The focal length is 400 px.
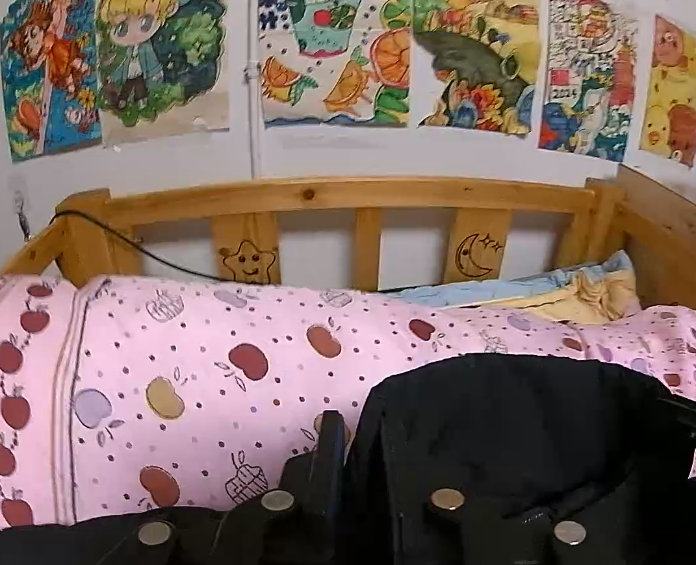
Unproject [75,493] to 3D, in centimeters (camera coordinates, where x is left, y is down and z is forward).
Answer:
(12.2, 8.9, 12.8)

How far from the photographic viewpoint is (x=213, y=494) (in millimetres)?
152

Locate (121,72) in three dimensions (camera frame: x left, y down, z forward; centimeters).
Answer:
(39.7, -38.0, 55.5)

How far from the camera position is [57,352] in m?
0.157

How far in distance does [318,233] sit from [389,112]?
0.829 ft

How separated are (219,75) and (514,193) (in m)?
0.568

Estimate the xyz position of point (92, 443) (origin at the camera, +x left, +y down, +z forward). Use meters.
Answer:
(0.116, 0.069, 0.143)

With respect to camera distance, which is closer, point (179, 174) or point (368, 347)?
point (368, 347)

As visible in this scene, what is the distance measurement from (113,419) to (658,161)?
1.108m

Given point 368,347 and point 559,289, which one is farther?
point 559,289

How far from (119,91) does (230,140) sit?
0.774 feet

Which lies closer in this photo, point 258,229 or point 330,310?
point 330,310

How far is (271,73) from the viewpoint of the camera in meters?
0.605

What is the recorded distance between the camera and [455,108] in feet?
2.184

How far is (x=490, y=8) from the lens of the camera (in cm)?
56.8

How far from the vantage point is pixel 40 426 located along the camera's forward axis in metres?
0.136

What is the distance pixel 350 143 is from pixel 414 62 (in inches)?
7.39

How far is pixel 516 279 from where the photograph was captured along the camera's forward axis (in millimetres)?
764

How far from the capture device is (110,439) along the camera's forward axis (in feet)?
0.484

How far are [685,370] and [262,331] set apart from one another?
352mm

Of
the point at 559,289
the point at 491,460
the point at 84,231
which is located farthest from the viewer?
the point at 559,289

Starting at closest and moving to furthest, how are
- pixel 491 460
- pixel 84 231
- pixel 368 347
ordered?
pixel 491 460
pixel 368 347
pixel 84 231

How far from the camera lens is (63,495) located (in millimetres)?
125
